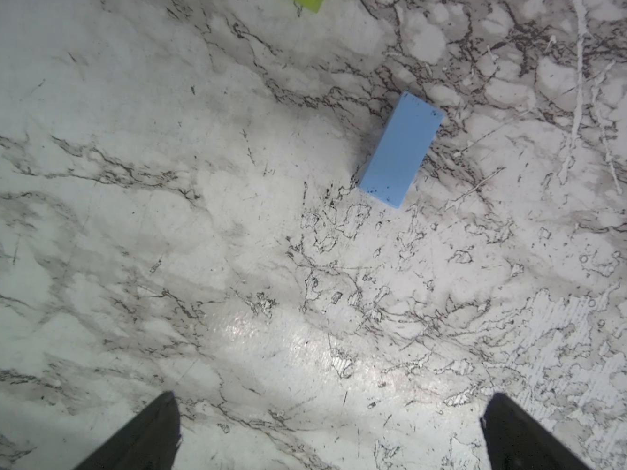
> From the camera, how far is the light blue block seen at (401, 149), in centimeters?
18.9 cm
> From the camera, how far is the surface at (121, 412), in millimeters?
239 mm
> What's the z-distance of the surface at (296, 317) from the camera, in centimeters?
22.2 cm
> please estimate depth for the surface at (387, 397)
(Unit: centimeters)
22.7 cm
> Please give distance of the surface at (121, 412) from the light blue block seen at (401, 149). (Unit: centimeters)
26.2 cm
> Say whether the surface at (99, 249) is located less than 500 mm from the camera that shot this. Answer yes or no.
Yes
